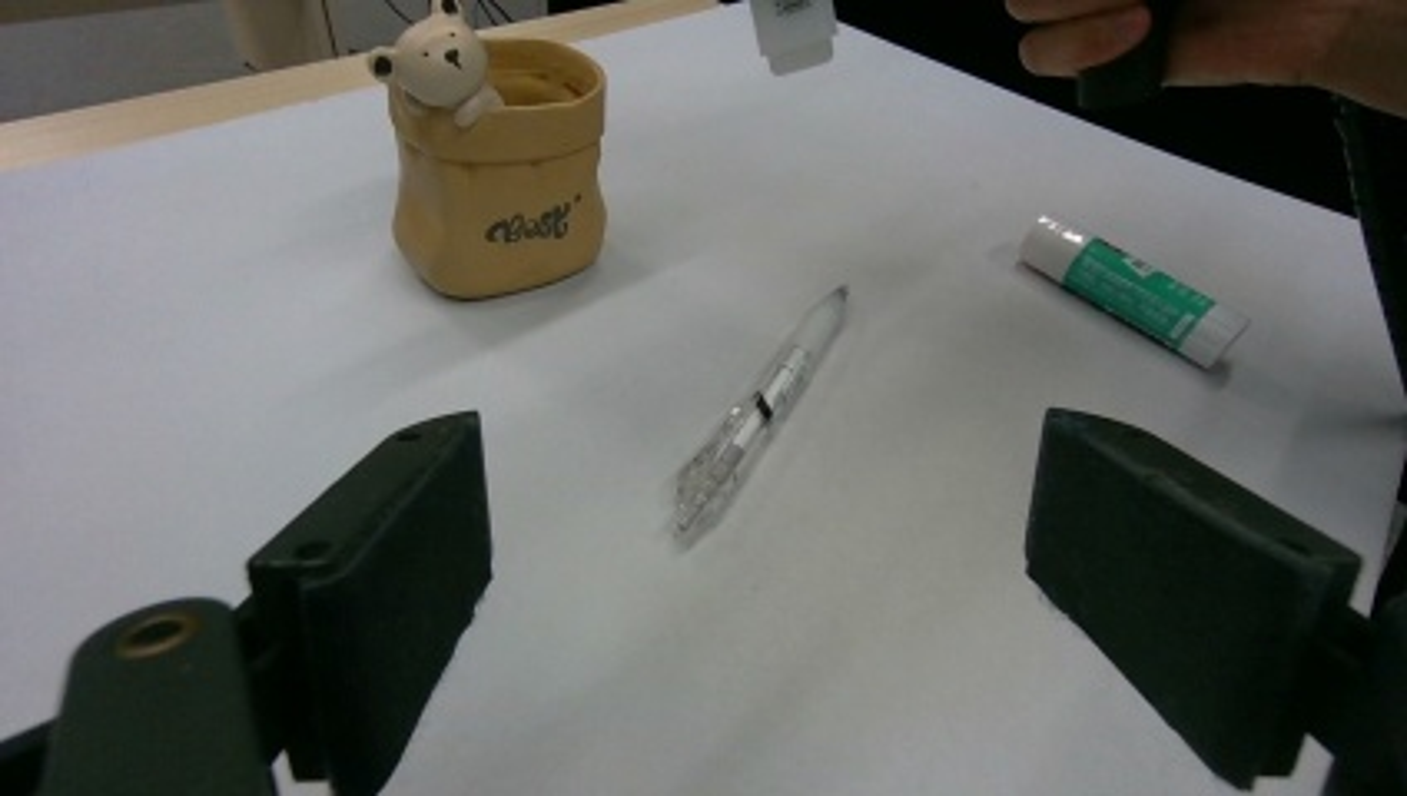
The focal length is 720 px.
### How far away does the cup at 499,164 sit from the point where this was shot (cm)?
~24.9 cm

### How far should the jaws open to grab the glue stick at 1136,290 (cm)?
~2.6 cm

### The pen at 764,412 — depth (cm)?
~25.0 cm

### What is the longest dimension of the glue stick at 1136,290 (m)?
~0.096 m

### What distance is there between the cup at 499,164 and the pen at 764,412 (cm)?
~12.6 cm

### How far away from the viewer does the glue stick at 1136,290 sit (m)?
~0.310 m

